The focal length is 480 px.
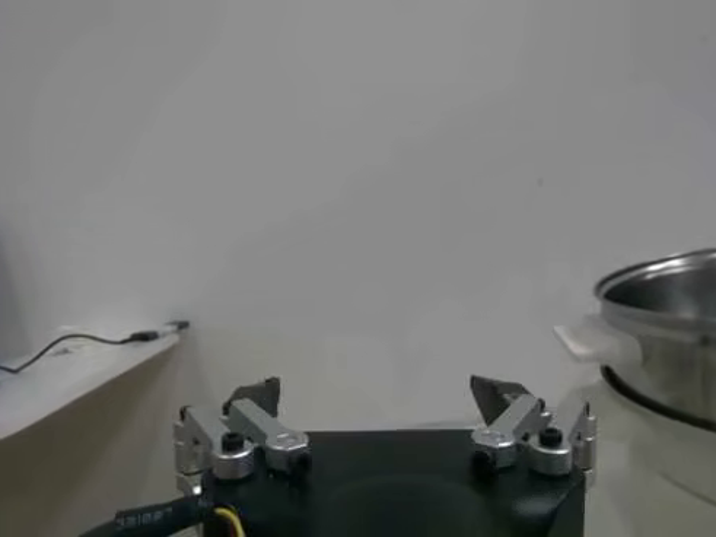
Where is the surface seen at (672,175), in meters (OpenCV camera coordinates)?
(0.415, -0.122, 0.632)

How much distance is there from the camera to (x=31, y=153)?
0.720 meters

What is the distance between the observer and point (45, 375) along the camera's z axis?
1.812 ft

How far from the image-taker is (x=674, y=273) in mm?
470

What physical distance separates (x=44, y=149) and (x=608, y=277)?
30.89 inches

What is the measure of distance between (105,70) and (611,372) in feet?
2.474

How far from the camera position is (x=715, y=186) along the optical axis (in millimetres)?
628

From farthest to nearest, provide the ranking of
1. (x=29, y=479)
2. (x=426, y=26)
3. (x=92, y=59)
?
(x=29, y=479) > (x=92, y=59) > (x=426, y=26)

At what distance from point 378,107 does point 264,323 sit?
0.348 meters

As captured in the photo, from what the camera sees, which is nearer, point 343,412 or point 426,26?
point 426,26

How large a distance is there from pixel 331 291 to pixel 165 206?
27.7cm

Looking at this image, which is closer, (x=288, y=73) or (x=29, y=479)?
(x=288, y=73)

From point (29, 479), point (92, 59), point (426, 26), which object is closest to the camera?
point (426, 26)

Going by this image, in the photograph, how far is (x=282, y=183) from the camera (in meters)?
0.685

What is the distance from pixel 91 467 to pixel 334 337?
1.497 ft

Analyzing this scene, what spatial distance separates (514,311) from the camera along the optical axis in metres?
0.672

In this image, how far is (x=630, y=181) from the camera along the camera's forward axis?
638 millimetres

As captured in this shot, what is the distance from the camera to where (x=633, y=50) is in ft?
2.039

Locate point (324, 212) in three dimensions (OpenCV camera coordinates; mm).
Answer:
(-48, -79, 683)

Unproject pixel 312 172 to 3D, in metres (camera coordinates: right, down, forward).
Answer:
(-0.064, -0.135, 0.679)

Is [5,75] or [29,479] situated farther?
[29,479]

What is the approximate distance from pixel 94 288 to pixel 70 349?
97mm

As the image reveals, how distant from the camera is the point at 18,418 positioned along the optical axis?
0.416 metres
